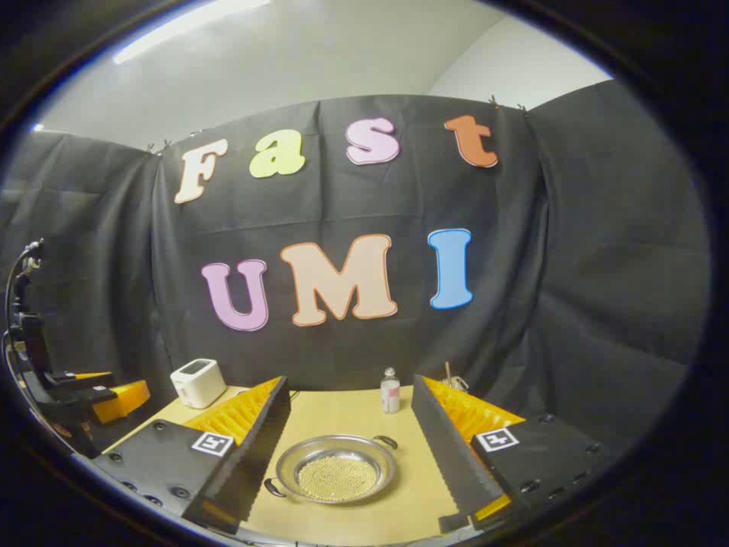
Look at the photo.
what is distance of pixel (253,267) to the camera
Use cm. 79.6 centimetres
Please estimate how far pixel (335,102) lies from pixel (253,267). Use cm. 79.5 centimetres
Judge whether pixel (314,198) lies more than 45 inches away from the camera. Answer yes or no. no
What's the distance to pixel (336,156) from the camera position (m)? 0.750 metres
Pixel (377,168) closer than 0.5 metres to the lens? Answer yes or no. no
